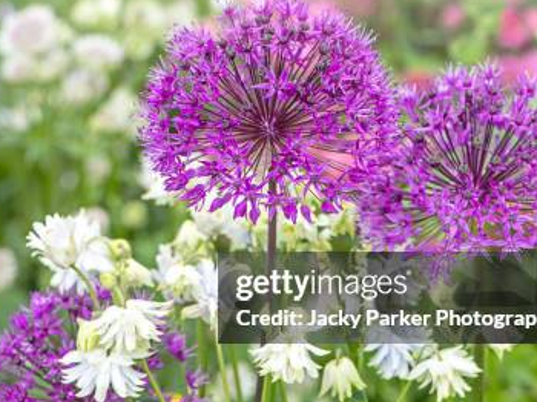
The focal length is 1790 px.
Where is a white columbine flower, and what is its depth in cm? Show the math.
Position in the image: (69, 249)
Edges: (34, 223), (108, 270)
Apparent size = sqrt((108 - 34)**2 + (270 - 223)**2) = 88 px
Actual size ~ 3.2 cm
Depth = focal length * actual size / apparent size = 1790 * 3.2 / 88 = 65.1 cm
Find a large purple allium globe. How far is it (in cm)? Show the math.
Position in the image: (264, 108)
Edges: (148, 154), (378, 62)
Apparent size = sqrt((378 - 148)**2 + (154 - 62)**2) = 248 px
Actual size ~ 9.1 cm
Depth = focal length * actual size / apparent size = 1790 * 9.1 / 248 = 65.7 cm
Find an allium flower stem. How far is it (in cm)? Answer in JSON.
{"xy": [270, 269], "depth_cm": 66.8}
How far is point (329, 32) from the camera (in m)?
0.667
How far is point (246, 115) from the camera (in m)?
0.662
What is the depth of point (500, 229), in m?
0.665
